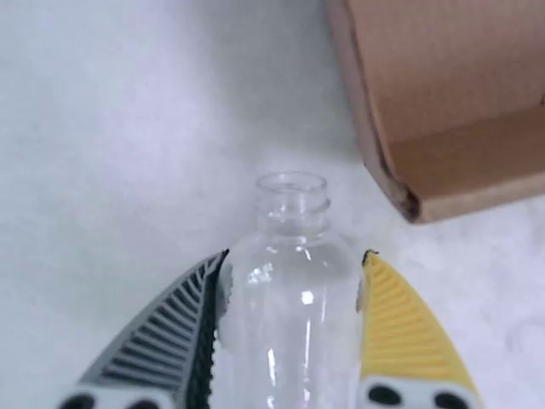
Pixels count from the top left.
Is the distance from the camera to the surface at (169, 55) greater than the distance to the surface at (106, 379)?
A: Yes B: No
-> A: Yes
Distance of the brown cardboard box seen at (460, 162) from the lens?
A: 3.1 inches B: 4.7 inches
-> A: 3.1 inches
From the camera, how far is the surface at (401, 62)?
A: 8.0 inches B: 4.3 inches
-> B: 4.3 inches
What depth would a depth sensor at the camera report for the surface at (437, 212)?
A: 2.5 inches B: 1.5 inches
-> A: 2.5 inches
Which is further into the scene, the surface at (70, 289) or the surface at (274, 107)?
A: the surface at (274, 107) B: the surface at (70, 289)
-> B: the surface at (70, 289)
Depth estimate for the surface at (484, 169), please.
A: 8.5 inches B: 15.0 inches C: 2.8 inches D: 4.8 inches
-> C: 2.8 inches
